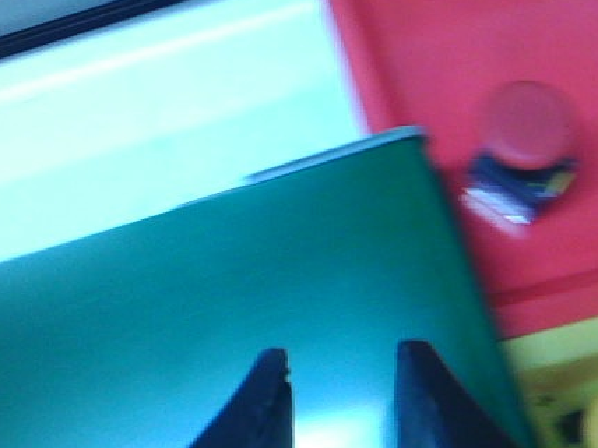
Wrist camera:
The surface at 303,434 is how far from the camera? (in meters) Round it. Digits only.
0.26
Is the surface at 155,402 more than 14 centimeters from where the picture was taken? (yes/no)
Yes
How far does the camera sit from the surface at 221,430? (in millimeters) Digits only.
87
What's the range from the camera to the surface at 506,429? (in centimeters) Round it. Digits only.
25
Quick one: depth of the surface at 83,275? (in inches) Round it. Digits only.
11
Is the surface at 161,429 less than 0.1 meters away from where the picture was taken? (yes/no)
No
